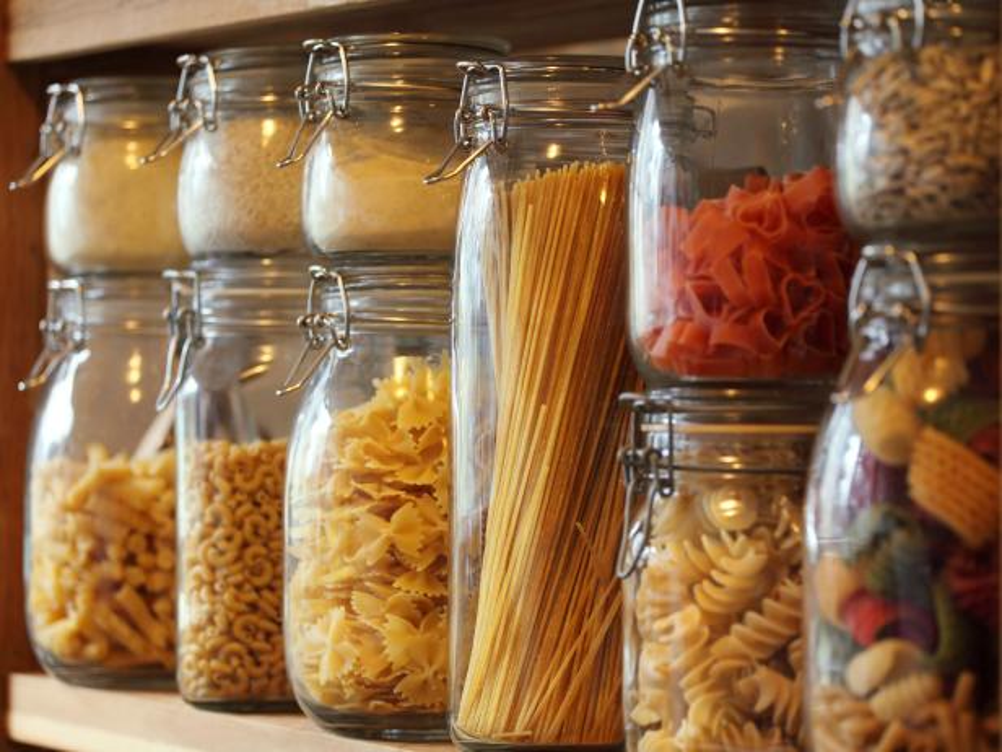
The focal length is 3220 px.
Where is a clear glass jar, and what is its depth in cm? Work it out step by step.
Pixel: (373, 507)
Endpoints: (366, 734), (383, 269)
Size in pixels = sqrt((383 - 366)^2 + (734 - 269)^2) = 465 px
Physical size: about 21.1 cm
Distance from the camera = focal length * physical size / size in pixels = 3220 * 21.1 / 465 = 146.1 cm
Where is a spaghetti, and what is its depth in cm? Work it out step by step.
Pixel: (553, 466)
Endpoints: (539, 744), (568, 168)
Size in pixels = sqrt((568 - 539)^2 + (744 - 168)^2) = 577 px
Physical size: about 24.2 cm
Distance from the camera = focal length * physical size / size in pixels = 3220 * 24.2 / 577 = 135.1 cm
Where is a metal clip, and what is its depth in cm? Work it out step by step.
Pixel: (643, 477)
Endpoints: (628, 577), (653, 397)
Size in pixels = sqrt((653 - 628)^2 + (577 - 397)^2) = 182 px
Physical size: about 7.2 cm
Distance from the camera = focal length * physical size / size in pixels = 3220 * 7.2 / 182 = 127.4 cm
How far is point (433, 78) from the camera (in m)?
1.477
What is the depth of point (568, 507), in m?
1.351
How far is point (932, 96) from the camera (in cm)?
114.5
